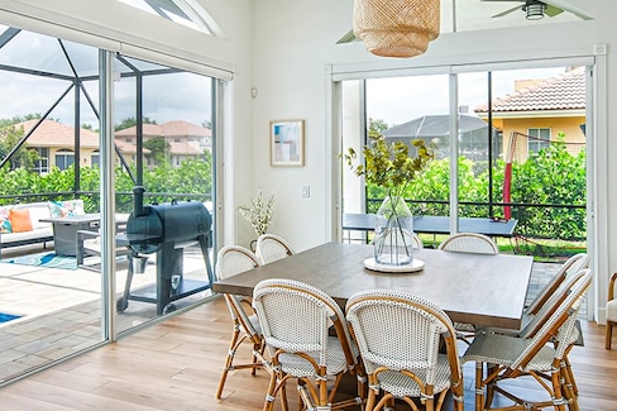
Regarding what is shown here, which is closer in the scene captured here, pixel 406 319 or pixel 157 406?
pixel 406 319

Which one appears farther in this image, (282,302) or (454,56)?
(454,56)

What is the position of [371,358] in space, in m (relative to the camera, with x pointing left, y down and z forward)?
(-0.26, 0.63, 2.12)

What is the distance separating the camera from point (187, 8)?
191 inches

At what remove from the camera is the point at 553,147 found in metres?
4.52

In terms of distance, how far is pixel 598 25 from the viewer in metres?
4.20

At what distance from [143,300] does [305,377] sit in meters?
2.49

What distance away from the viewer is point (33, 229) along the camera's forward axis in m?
3.55

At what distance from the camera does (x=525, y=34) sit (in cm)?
443

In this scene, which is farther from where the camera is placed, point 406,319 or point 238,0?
point 238,0

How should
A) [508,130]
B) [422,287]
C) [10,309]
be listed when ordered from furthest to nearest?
[508,130] → [10,309] → [422,287]

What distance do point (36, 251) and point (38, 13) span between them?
1.56 metres

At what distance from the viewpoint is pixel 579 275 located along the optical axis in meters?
2.37

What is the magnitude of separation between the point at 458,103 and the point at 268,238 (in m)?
2.36

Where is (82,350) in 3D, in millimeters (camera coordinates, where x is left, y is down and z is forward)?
(1630, 1052, 3838)

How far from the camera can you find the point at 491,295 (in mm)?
2407

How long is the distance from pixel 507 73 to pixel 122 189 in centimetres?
351

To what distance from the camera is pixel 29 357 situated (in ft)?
11.7

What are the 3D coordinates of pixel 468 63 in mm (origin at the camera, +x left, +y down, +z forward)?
(-1496, -1324, 4662)

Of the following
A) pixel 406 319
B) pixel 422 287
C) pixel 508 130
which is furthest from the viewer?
pixel 508 130

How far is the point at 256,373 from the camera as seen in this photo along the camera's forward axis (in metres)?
3.40

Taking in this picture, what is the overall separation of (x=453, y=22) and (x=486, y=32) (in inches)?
14.1

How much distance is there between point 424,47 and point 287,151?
2.76 meters
